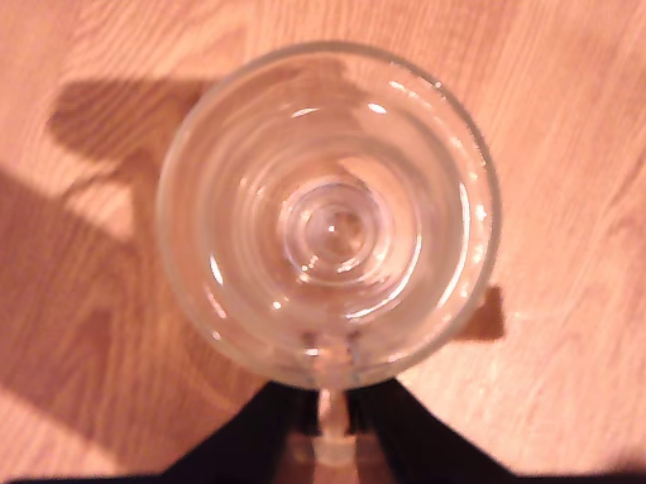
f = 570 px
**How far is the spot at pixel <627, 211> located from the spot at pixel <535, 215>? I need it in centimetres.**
3.3 cm

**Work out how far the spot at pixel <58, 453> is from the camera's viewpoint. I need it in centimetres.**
22.1 cm

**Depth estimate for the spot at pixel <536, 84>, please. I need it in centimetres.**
21.5 cm

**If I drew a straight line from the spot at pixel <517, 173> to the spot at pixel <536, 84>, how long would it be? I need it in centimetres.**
3.4 cm

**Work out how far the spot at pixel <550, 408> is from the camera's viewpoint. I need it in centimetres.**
21.0 cm

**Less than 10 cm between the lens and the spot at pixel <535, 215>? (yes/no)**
no

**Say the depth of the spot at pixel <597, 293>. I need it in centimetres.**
21.1 cm

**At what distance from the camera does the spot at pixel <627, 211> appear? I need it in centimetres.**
21.1 cm

